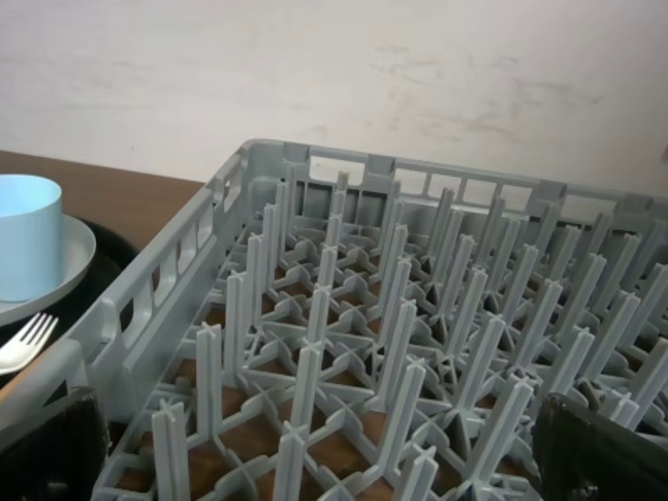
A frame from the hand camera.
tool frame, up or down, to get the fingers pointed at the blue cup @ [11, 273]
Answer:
Down
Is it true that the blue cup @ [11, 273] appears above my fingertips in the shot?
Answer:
Yes
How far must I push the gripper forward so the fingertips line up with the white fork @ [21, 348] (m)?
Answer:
Around 0.187 m
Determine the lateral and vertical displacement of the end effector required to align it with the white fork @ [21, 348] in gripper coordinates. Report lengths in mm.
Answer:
Left 213 mm, down 126 mm
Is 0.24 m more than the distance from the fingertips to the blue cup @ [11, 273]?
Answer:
No
